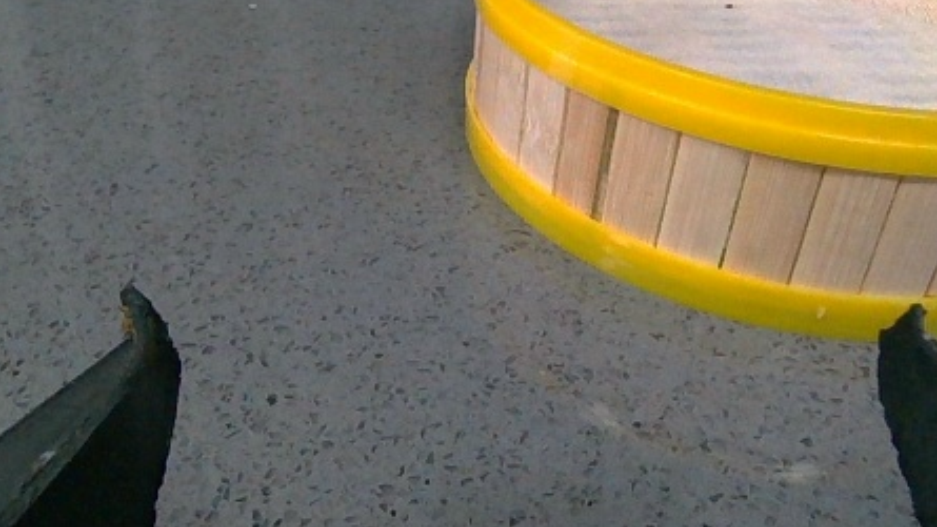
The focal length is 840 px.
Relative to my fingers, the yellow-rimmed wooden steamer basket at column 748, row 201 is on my right.
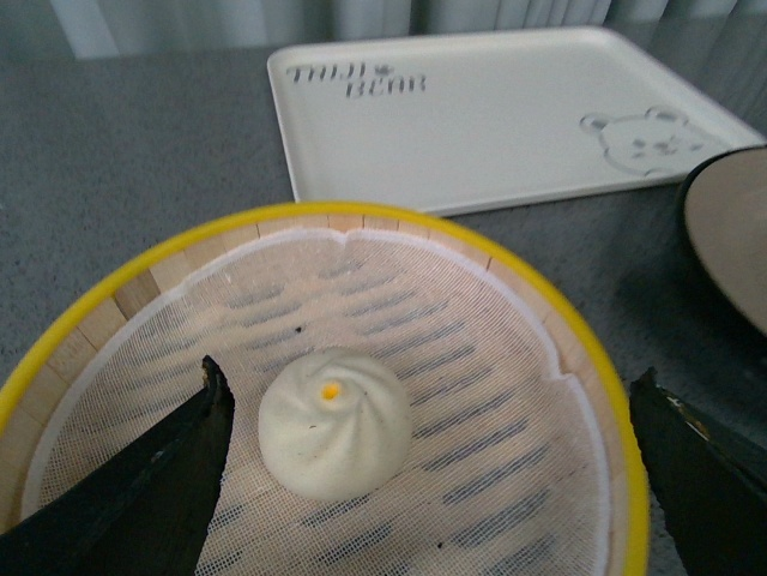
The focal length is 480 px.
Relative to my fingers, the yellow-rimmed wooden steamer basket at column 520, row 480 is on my right.
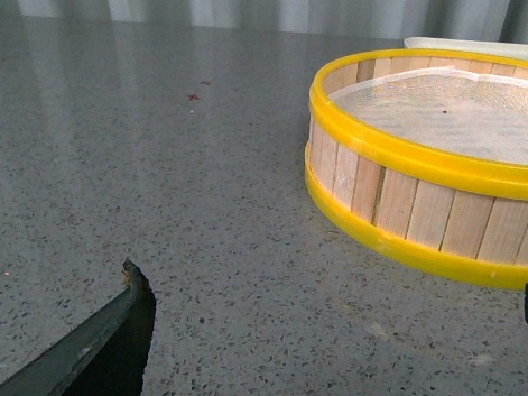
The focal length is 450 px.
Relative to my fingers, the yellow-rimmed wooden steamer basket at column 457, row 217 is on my right.
